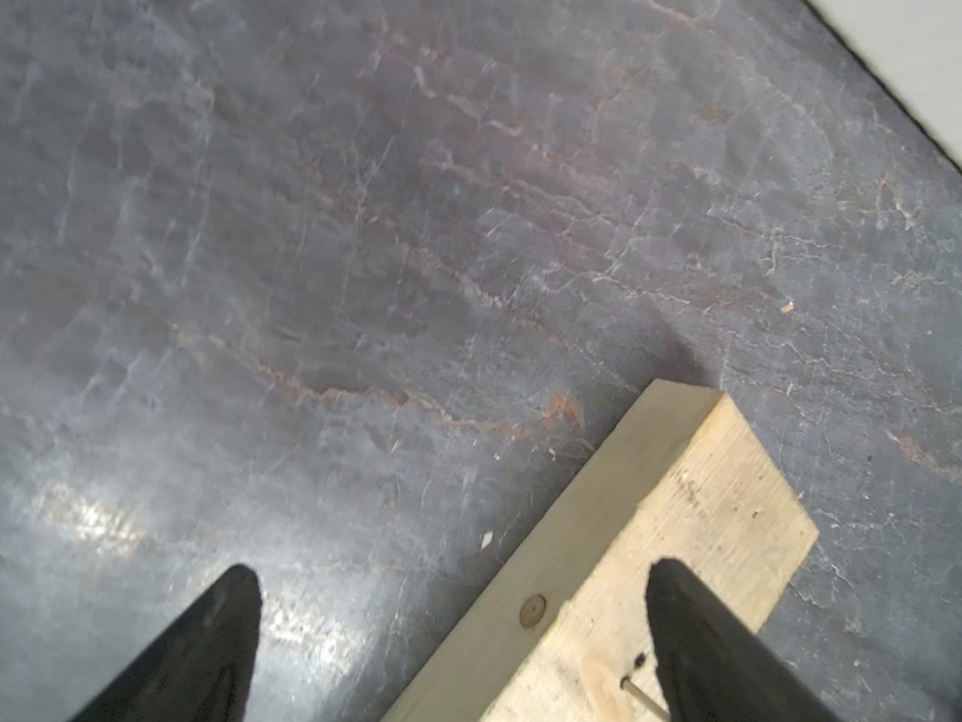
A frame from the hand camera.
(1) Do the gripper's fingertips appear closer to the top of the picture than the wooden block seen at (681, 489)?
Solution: No.
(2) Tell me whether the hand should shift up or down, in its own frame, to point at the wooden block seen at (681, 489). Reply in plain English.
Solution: In the tool frame, pointing straight at the wooden block seen at (681, 489) requires the gripper to move down.
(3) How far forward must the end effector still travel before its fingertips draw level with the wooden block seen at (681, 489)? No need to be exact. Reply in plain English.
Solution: In the pointing direction, the distance still to close between the jaws and the wooden block seen at (681, 489) is 7 cm.
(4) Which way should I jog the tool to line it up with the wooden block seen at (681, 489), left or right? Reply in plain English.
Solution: The lateral correction needed for the wooden block seen at (681, 489) is to the right.
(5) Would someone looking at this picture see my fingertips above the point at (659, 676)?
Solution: Yes.
